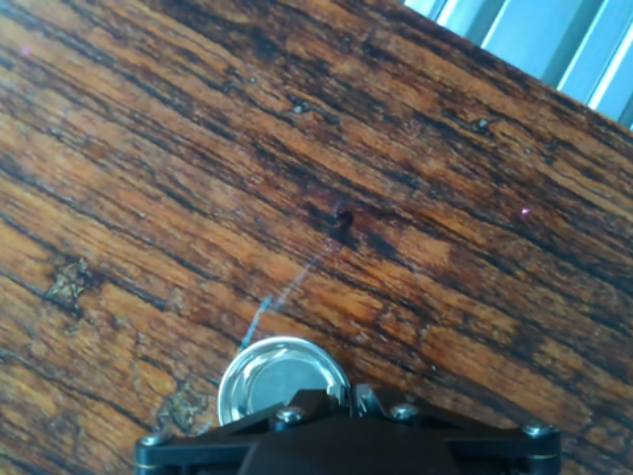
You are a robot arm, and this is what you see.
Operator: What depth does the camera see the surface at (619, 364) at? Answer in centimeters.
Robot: 27.9 centimeters
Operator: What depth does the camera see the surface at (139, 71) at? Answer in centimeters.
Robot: 28.9 centimeters
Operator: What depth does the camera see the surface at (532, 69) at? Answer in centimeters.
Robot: 27.8 centimeters
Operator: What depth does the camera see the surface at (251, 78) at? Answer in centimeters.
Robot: 28.6 centimeters
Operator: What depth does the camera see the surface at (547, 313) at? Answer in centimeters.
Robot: 28.0 centimeters
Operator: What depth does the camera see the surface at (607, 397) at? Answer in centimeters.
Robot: 28.0 centimeters
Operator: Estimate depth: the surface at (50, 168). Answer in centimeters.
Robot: 29.3 centimeters
